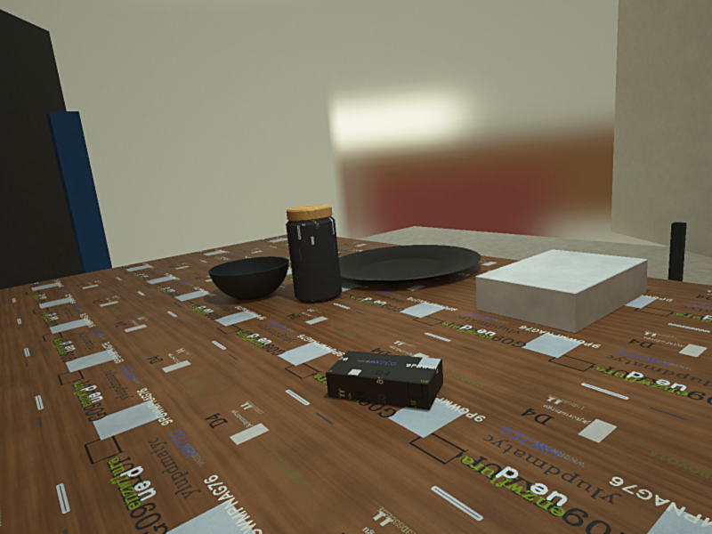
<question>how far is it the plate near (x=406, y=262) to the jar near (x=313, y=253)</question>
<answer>23.5 centimeters</answer>
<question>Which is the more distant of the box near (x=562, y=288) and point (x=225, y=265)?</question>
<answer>Point (x=225, y=265)</answer>
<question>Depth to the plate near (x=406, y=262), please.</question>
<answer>80.4 centimeters</answer>
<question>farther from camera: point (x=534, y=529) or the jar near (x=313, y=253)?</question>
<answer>The jar near (x=313, y=253)</answer>
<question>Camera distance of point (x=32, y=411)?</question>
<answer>40.4 centimeters</answer>
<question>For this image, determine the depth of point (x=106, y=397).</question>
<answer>41.8 centimeters</answer>
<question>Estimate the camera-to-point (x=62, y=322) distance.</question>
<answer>65.6 centimeters</answer>
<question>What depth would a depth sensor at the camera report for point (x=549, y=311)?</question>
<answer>47.8 centimeters</answer>
